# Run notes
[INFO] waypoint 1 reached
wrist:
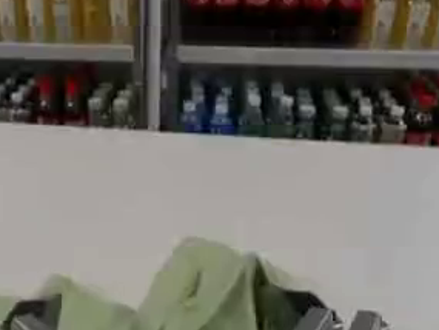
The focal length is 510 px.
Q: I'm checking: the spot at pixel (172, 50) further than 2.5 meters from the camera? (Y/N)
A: N
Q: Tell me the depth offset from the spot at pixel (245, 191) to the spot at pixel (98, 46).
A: Approximately 0.78 meters
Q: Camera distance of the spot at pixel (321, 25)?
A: Approximately 1.29 meters
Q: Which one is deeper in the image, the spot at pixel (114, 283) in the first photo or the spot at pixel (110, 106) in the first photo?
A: The spot at pixel (110, 106) in the first photo
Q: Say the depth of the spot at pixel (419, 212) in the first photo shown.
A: Approximately 0.48 meters
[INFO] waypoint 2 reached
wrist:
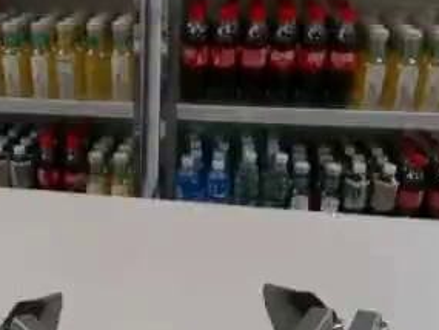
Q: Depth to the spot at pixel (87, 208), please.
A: Approximately 0.60 meters
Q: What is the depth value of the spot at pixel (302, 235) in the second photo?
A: Approximately 0.58 meters
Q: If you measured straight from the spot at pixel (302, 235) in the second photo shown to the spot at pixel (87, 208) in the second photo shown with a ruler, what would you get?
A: Approximately 0.25 meters
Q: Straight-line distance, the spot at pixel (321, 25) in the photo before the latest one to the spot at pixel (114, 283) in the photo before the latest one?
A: Approximately 1.07 meters
